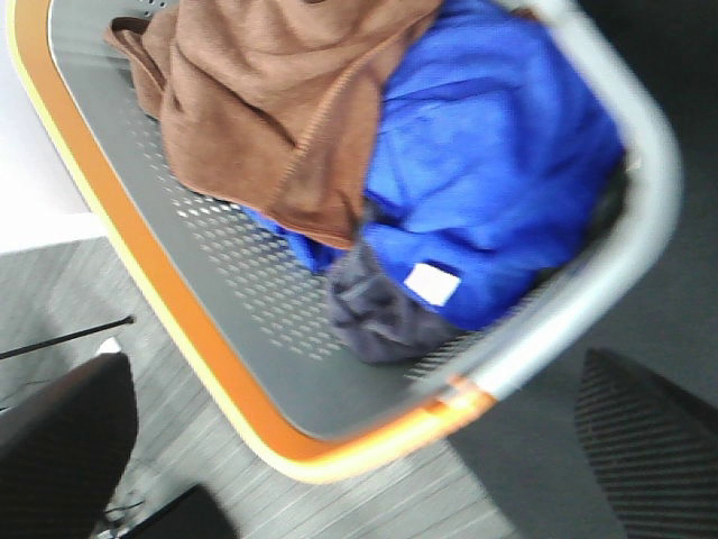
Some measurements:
<question>How wide should I open the fingers to get around the dark grey cloth at 370,316? I need it in cm.</question>
<answer>Around 5.6 centimetres.</answer>
<question>Before the grasp: does the small white tag at 432,284 fit within a 6 centimetres grip aperture? (yes/no)</question>
<answer>Yes.</answer>
<question>In terms of depth, which comes first from the camera: the dark grey cloth at 370,316 or the blue cloth at 494,168?</question>
<answer>The blue cloth.</answer>
<question>How far is the grey perforated basket at 338,427 from where the picture was taken? I need it in cm.</question>
<answer>Around 31.4 centimetres.</answer>
